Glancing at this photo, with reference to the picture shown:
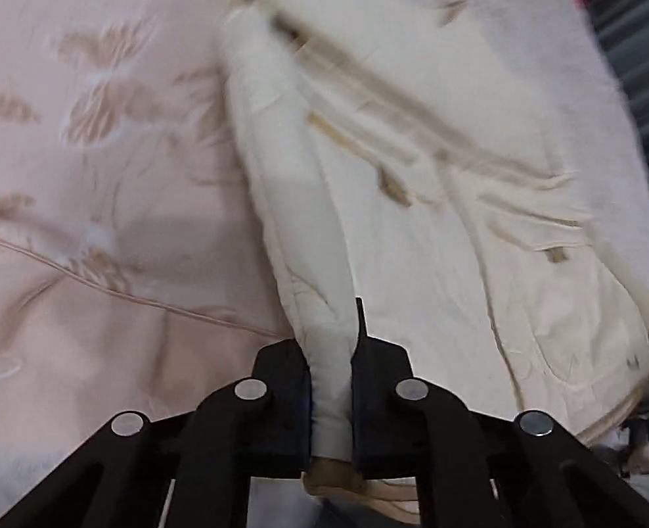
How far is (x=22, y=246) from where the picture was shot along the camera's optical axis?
0.604 feet

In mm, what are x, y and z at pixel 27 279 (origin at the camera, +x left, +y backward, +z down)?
(165, -181, 15)

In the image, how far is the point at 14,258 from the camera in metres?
0.18

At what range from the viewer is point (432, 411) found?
0.246 feet

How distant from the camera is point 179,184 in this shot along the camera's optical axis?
25.3cm

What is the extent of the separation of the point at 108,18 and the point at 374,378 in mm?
322

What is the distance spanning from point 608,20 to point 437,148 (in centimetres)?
218.9

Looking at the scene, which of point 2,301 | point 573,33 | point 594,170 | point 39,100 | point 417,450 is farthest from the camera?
point 573,33

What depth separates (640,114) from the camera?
4.472ft

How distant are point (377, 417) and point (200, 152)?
0.776ft

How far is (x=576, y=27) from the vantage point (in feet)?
3.55

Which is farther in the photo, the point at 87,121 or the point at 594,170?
the point at 594,170

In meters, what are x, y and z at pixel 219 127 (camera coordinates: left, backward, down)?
(0.078, -0.278, -0.099)

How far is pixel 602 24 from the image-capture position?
60.55 inches

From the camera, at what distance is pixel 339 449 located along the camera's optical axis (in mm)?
86

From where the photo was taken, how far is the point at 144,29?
0.853 ft

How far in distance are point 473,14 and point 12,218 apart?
72.8 cm

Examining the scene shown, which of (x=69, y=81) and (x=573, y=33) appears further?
(x=573, y=33)

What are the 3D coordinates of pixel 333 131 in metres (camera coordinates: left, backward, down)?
(-0.007, -0.300, -0.102)

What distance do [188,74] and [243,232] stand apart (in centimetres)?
13.2

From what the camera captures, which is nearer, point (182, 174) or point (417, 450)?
point (417, 450)

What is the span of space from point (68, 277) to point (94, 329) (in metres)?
0.03

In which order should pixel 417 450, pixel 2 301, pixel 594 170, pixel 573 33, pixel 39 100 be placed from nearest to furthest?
pixel 417 450 < pixel 2 301 < pixel 39 100 < pixel 594 170 < pixel 573 33
